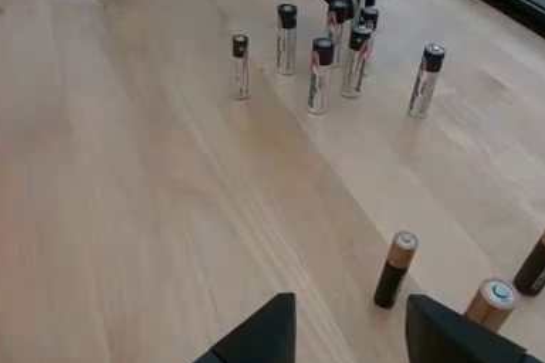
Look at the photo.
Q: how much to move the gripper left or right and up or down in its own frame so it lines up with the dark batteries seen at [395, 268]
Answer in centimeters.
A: 2.3 cm right, 2.5 cm down.
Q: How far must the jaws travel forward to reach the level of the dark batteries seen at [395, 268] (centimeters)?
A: Approx. 7.5 cm.
